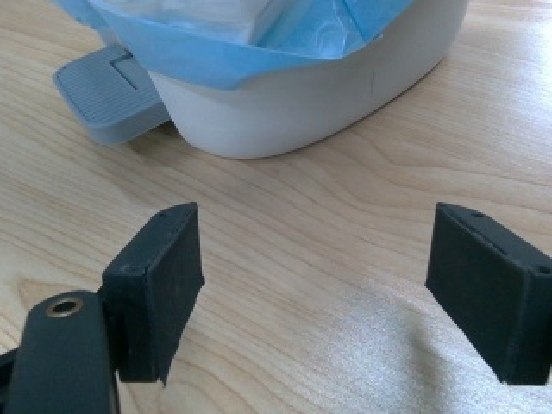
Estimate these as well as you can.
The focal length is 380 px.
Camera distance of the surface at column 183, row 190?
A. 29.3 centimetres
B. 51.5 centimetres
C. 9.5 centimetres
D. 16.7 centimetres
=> D.
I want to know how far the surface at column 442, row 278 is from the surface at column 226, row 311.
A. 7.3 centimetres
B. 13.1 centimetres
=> A.
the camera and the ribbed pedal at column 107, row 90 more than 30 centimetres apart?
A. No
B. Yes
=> A.
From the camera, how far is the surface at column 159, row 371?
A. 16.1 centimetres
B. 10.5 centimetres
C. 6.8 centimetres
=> C.
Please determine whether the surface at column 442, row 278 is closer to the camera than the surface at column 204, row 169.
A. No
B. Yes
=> B.
